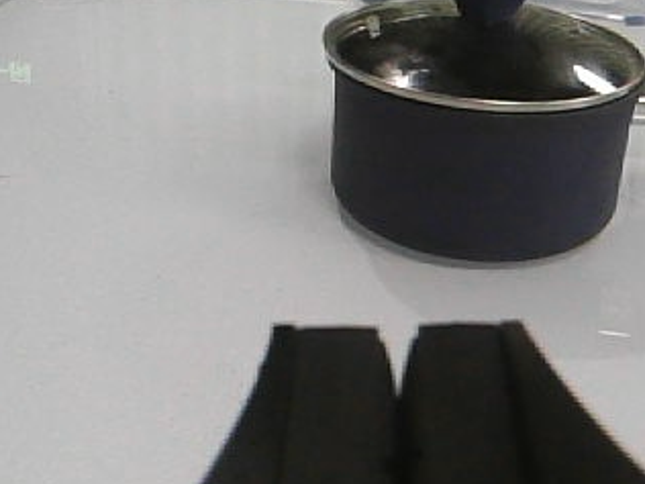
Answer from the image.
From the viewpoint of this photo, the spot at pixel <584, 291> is 48.9 centimetres away.
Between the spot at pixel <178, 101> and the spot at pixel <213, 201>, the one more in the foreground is the spot at pixel <213, 201>.
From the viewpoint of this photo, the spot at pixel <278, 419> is 9.9 centimetres away.
